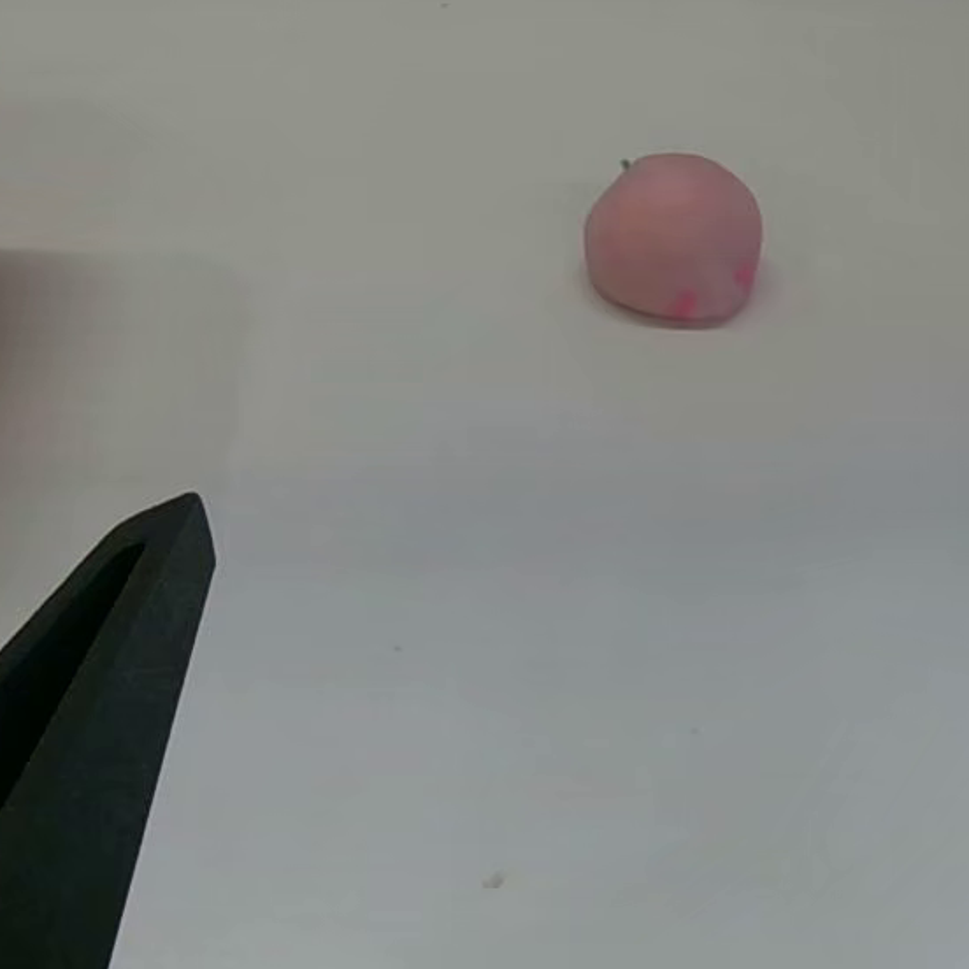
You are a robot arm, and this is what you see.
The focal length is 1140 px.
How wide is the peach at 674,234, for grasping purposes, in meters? That'd be about 0.065 meters.
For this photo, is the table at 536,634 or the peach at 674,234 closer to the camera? The table, by the look of it.
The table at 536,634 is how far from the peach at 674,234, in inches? Approximately 6.5 inches.
